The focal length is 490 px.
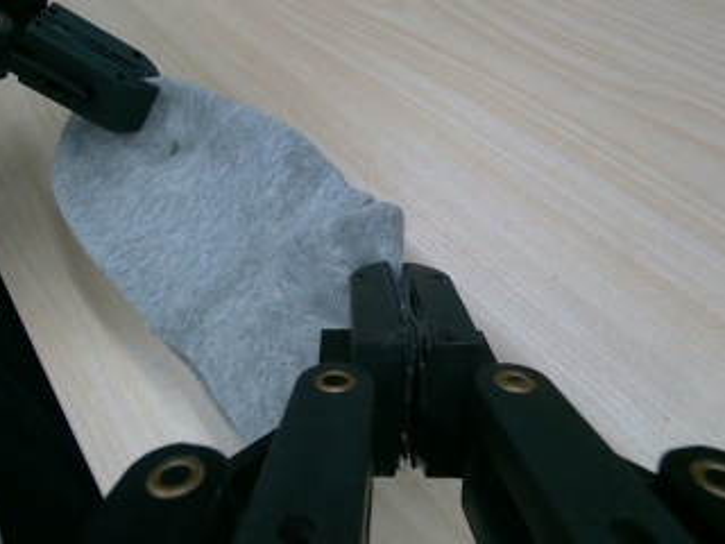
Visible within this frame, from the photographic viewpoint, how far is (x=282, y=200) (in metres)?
0.162

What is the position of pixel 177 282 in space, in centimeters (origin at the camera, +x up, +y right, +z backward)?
(-0.3, -6.2, -16.5)

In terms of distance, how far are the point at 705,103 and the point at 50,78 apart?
0.826 feet

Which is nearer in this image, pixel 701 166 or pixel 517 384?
pixel 517 384

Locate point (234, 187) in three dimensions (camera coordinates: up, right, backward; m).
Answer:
(0.029, -0.044, -0.169)

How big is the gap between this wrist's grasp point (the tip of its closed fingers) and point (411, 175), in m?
0.107

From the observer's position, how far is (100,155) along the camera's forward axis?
0.183 metres

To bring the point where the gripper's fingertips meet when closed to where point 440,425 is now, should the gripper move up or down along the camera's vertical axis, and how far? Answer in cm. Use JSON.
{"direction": "down", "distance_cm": 1.7}

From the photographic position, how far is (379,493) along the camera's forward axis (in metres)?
0.148

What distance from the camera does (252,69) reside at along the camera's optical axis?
0.257m

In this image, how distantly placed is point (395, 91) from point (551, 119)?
7.2 centimetres

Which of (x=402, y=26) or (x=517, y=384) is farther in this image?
(x=402, y=26)

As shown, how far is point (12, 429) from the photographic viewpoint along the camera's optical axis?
24.5 centimetres

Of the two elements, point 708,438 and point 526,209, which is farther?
point 526,209

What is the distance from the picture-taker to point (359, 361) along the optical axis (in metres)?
0.077

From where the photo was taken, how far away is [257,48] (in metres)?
0.265

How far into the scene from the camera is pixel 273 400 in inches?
5.24

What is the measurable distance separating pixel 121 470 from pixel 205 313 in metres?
0.061

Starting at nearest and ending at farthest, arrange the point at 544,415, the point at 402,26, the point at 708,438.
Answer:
the point at 544,415, the point at 708,438, the point at 402,26

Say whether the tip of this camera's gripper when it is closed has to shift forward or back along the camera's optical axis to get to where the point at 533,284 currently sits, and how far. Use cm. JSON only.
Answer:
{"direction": "forward", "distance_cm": 6.4}

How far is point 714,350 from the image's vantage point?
0.157 meters

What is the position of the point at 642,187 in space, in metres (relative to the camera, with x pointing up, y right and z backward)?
(0.033, 0.108, -0.191)

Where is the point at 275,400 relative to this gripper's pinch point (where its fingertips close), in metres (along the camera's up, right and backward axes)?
(-0.028, -0.030, -0.020)

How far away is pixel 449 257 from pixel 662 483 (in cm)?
13.3

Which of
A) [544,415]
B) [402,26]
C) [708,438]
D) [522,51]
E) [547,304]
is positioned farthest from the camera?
[402,26]

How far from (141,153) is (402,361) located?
0.147 m
